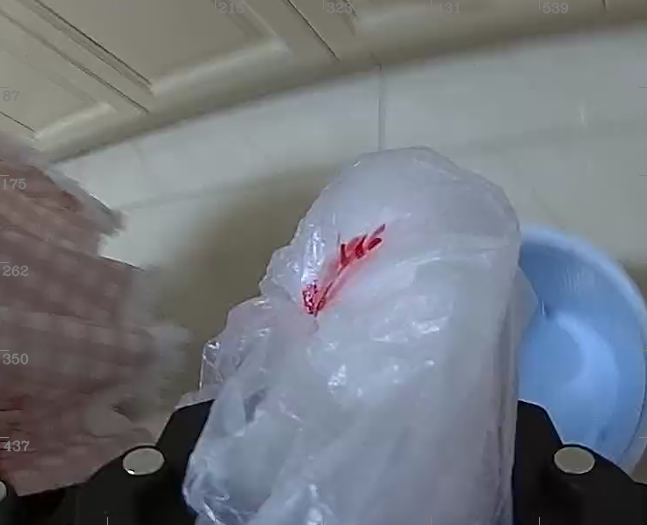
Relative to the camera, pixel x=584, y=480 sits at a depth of 7.3 cm.
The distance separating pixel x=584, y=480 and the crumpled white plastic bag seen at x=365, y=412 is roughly 3.7 cm.
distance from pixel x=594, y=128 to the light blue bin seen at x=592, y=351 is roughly 31.8 cm
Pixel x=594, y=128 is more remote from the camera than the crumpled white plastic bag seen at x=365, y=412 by 58.4 cm.
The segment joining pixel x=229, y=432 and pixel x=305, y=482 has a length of 1.7 cm.
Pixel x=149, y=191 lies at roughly 105.0 cm from the camera.
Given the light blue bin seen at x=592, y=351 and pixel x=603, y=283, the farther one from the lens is the light blue bin seen at x=592, y=351.
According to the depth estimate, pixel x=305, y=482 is 7.3 cm from the camera.
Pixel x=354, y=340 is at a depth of 8.8 cm.
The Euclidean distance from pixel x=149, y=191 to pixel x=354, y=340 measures 103.8 cm.
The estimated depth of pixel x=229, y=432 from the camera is 8.4 cm.
